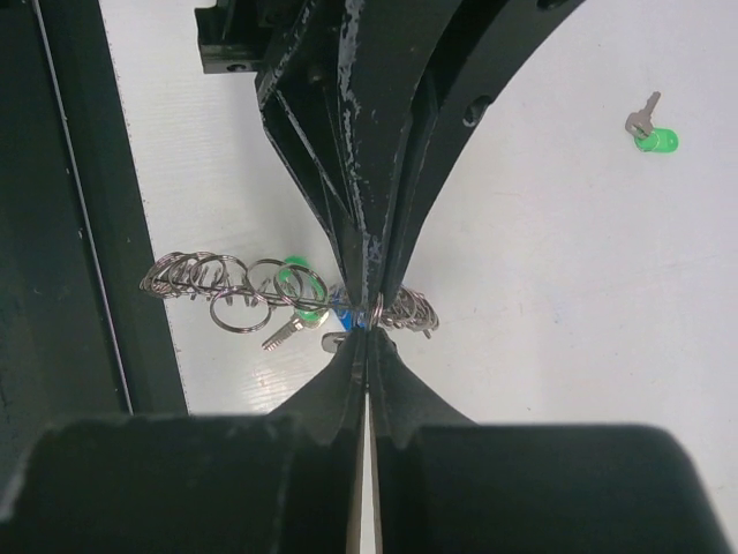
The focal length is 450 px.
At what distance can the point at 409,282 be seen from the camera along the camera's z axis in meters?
0.346

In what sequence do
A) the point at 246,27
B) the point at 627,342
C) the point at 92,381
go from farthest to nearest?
1. the point at 627,342
2. the point at 92,381
3. the point at 246,27

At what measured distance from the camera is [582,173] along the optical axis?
15.39 inches

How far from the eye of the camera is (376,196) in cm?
12.4

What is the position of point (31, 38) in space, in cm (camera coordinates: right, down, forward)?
(-20.6, -14.8, 27.1)

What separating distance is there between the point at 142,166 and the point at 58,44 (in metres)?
0.087

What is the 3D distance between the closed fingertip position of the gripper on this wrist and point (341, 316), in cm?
17.1

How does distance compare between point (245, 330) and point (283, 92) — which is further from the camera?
point (245, 330)

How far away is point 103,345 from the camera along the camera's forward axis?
286mm

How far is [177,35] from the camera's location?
0.298m

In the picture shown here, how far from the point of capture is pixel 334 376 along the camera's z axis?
9.9cm

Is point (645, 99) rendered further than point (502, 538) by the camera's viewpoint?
Yes

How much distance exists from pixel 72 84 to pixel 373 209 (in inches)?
10.42

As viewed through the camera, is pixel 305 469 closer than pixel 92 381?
Yes

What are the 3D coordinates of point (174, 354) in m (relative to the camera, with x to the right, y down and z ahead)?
(-0.131, 0.048, 0.300)

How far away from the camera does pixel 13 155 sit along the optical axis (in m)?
0.269

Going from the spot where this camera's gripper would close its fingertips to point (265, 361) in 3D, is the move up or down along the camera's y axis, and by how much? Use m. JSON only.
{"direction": "down", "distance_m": 0.038}

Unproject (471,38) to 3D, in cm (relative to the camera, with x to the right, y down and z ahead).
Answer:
(2.2, -5.2, 9.6)

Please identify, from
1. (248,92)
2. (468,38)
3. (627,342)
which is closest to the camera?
(468,38)

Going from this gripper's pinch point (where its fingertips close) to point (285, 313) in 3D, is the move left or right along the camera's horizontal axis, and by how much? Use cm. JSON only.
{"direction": "left", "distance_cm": 5.9}

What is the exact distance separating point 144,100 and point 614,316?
41.2 cm

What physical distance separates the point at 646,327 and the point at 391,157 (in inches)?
15.55

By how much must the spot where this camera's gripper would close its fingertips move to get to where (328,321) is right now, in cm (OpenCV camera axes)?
(-2.9, 1.0, 18.0)

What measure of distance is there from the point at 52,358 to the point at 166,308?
72mm

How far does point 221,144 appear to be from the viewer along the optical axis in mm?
307

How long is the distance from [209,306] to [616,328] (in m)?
0.346

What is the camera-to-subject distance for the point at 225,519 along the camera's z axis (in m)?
0.029
